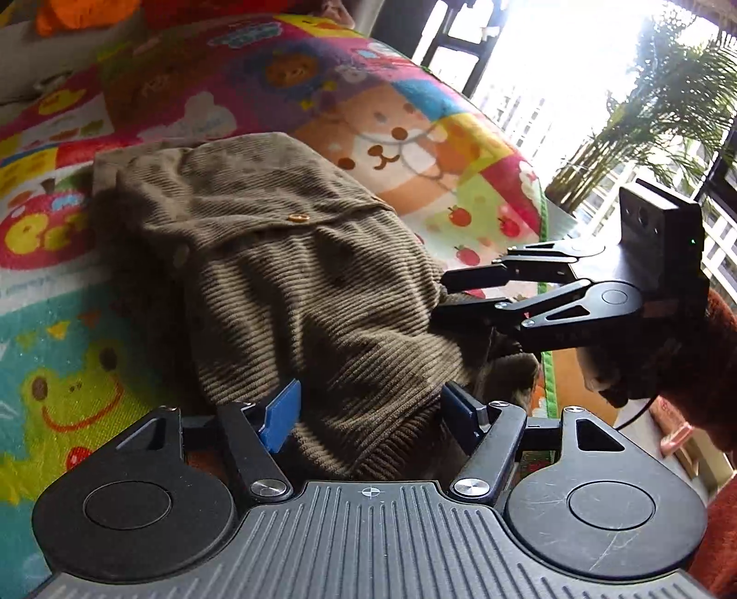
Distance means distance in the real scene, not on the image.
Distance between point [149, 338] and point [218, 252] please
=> 0.06 metres
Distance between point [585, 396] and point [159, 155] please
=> 0.43 metres
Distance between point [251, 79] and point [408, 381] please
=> 0.50 metres
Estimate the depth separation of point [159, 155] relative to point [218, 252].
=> 0.06 metres
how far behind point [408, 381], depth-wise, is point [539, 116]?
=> 1.91 metres
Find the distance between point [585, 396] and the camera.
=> 0.27 metres
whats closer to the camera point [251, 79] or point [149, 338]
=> point [149, 338]
